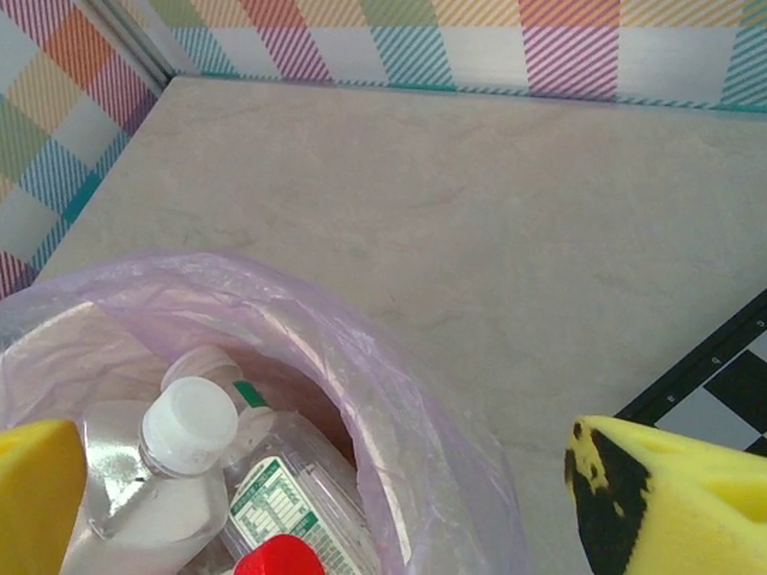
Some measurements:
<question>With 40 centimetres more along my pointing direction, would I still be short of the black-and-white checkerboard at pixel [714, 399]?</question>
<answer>No</answer>
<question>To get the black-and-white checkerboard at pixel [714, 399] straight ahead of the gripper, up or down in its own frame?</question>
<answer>Down</answer>
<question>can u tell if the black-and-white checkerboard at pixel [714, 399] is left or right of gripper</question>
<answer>Right</answer>
